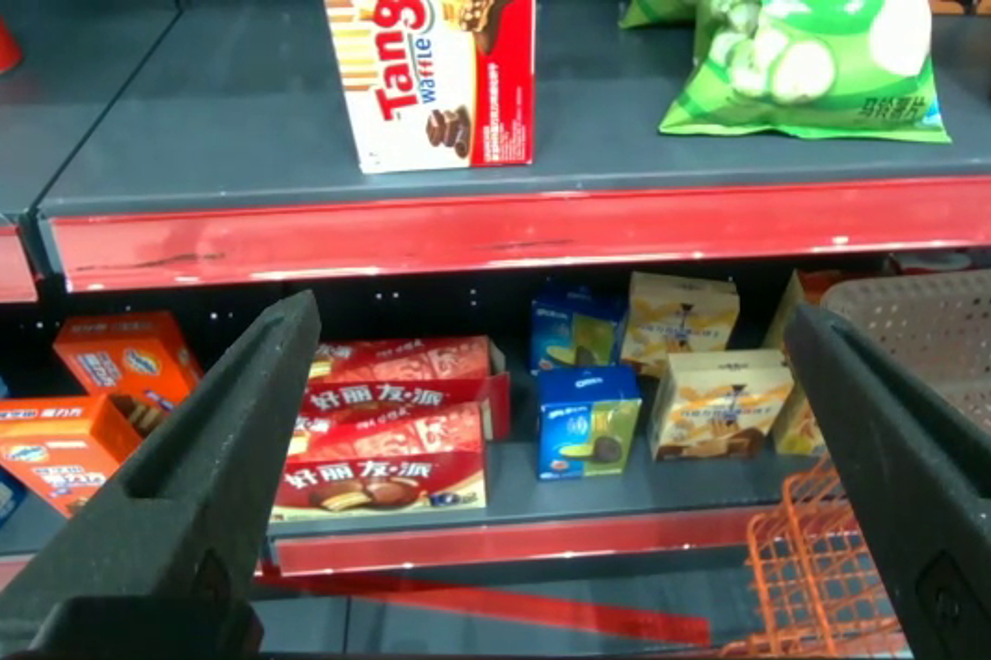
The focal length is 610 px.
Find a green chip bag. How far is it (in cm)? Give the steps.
Position in the image: (811, 66)
Edges: (696, 64), (932, 71)
Apparent span = sqrt((932 - 696)^2 + (71 - 64)^2) = 236 px
Actual span ≈ 12.9 cm
Depth = focal length * actual span / apparent span = 610 * 12.9 / 236 = 33.3 cm
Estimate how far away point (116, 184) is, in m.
0.32
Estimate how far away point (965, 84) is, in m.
0.39
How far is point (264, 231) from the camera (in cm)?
30.4
